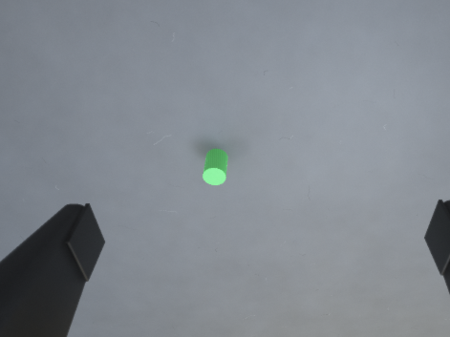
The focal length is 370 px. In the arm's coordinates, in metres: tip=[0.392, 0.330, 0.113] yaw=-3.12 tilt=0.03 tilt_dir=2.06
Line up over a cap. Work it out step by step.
Cap: at (215, 167)
Where the gripper would land: (262, 44)
Gap right in the image ≈ -0.033 m
Gap up in the image ≈ -0.075 m
Image right, in the arm's axes = (cos(yaw), sin(yaw)) = (cos(-3.12), sin(-3.12)) = (-1.000, -0.022)
Image up, in the arm's axes = (-sin(yaw), cos(yaw)) = (0.022, -1.000)
Move = gap right * image right + gap up * image up = -0.033 * (-1.000, -0.022) + (-0.075) * (0.022, -1.000) = (0.031, 0.076) m
Target = tip + move = (0.392, 0.330) + (0.031, 0.076) = (0.423, 0.406) m
Length of the move = sqrt(0.031^2 + 0.076^2) = 0.082 m
Already lined up (within 0.02 m)? 0.082 >= 0.02, so no
